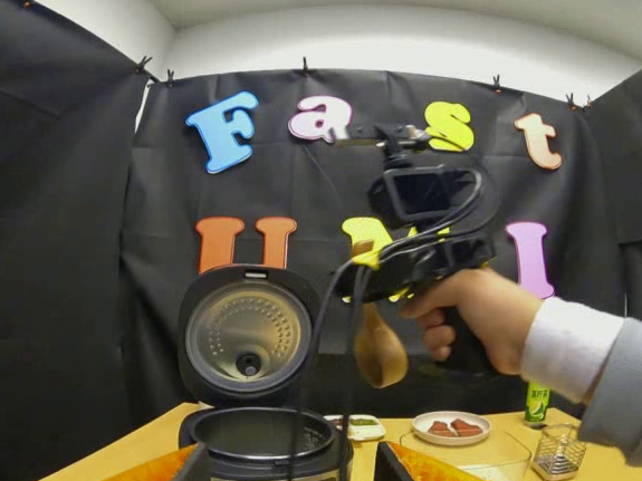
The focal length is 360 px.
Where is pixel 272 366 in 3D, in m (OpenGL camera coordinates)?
(-0.073, -0.215, -0.503)

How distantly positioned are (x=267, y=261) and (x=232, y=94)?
0.751 m

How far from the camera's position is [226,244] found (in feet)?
3.431

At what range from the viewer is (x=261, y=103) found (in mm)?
1197

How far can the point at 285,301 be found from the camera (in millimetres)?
509

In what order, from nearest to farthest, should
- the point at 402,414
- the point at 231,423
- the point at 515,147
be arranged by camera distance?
the point at 231,423
the point at 402,414
the point at 515,147

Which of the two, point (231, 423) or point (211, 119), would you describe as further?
point (211, 119)

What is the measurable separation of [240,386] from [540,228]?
103.5cm

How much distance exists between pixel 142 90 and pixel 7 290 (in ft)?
3.169

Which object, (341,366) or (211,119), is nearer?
(341,366)

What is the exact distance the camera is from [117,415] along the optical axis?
0.846 metres

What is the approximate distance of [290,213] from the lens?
1.072m

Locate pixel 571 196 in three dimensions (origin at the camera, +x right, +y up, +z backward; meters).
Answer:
(0.855, 0.209, -1.003)

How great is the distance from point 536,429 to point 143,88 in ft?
5.857

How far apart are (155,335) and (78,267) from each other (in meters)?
0.341

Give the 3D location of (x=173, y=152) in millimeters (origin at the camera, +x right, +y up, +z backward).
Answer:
(-508, 369, -1149)

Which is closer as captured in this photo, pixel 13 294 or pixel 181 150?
pixel 13 294

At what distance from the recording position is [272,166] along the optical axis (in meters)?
1.120

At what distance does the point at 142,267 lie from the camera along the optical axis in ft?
3.330

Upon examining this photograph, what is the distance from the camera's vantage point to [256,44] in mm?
1710

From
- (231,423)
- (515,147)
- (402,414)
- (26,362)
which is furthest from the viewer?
(515,147)

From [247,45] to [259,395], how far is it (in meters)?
2.002

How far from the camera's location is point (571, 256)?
95.9 centimetres
